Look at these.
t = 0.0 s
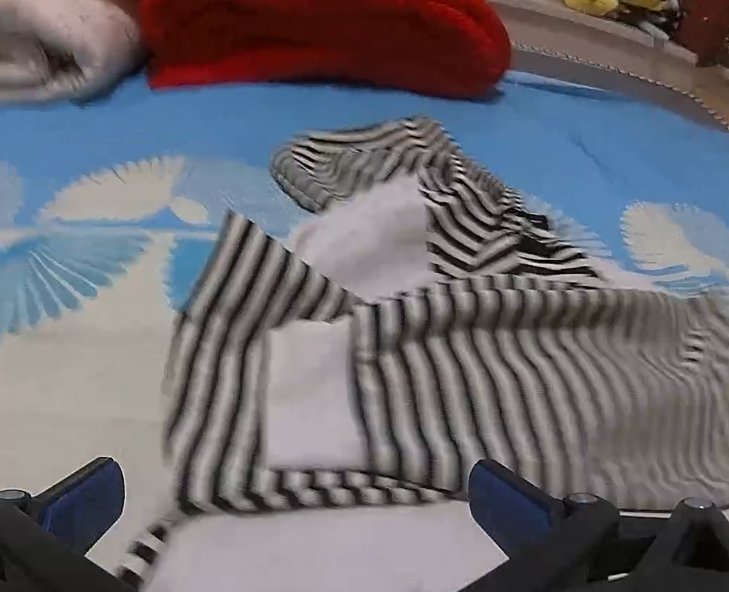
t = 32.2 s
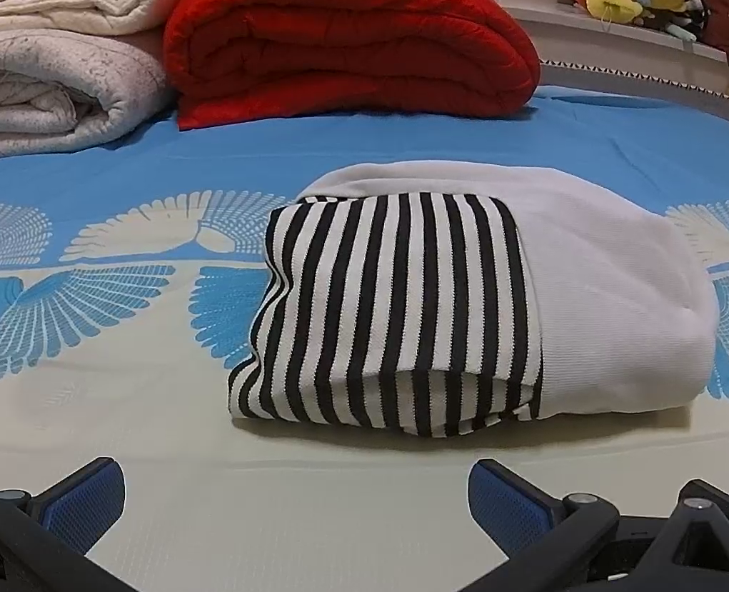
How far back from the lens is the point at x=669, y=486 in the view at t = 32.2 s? About 25.9 cm from the camera.
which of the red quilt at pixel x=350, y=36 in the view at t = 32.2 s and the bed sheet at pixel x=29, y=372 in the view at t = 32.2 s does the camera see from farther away Farther: the red quilt
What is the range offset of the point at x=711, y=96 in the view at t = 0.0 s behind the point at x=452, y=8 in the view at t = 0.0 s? The point at x=711, y=96 in the view at t = 0.0 s is 55.8 cm farther back.
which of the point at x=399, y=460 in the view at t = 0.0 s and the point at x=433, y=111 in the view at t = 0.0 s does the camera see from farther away That's the point at x=433, y=111 in the view at t = 0.0 s.
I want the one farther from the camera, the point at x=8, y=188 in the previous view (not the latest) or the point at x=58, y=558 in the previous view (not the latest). The point at x=8, y=188 in the previous view (not the latest) is farther.
